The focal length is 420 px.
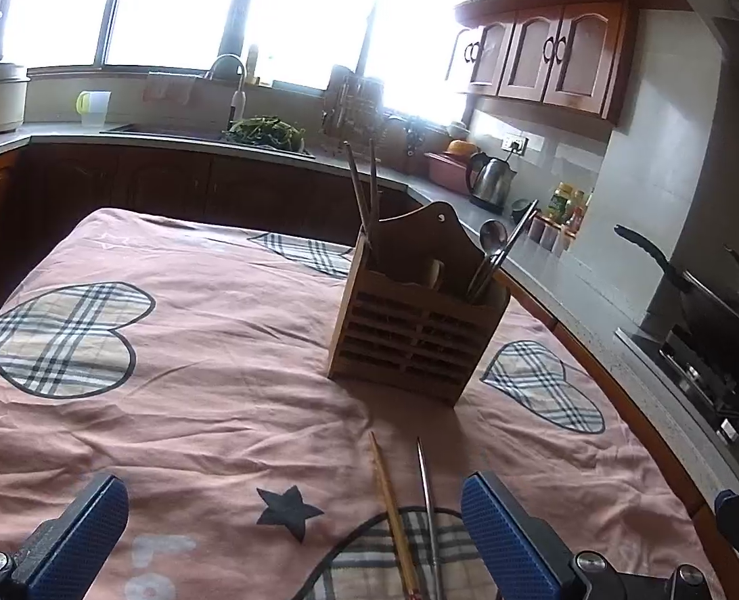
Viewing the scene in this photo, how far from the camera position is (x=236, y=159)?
1.339m

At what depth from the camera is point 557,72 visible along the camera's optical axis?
1.145 metres

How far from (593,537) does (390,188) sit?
1367 millimetres

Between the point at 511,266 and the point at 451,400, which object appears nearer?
the point at 451,400

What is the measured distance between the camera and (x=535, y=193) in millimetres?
1627

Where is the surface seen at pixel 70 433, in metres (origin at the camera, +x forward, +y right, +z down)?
(0.227, -0.207, 0.090)

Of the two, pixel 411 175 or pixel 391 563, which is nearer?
pixel 391 563

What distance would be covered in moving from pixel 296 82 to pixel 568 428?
6.625ft

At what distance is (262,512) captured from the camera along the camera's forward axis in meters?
0.236

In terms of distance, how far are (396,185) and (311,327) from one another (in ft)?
3.776

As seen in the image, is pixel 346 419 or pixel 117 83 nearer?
pixel 346 419

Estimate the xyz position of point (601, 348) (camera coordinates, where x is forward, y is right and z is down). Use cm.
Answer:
(63.5, 40.3, 6.7)

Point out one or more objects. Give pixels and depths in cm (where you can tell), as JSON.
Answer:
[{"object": "sink", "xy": [189, 130]}, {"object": "wok", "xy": [731, 333]}, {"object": "pink tablecloth", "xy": [189, 387], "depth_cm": 31.9}, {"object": "kettle", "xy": [490, 180], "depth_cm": 163.1}, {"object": "slatted wooden utensil holder", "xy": [413, 329], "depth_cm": 38.8}, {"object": "metal chopstick", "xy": [431, 539], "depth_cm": 26.1}]

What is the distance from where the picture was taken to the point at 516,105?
4.943ft

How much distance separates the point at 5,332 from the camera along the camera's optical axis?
0.944ft

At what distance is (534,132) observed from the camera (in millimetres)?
1682

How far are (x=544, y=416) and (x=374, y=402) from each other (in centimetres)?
22.9

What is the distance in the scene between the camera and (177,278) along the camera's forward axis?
482 mm
